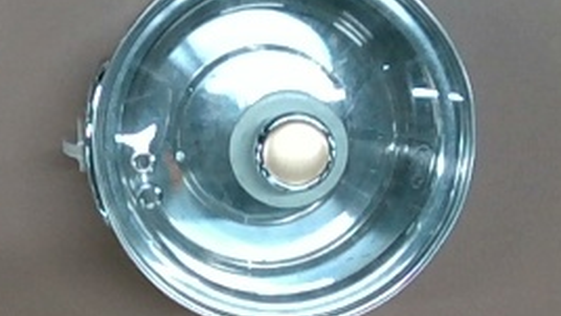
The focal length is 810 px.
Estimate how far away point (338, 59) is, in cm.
58.3
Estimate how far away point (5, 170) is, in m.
0.640
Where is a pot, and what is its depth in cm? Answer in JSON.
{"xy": [275, 145], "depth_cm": 46.3}
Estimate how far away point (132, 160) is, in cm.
53.6
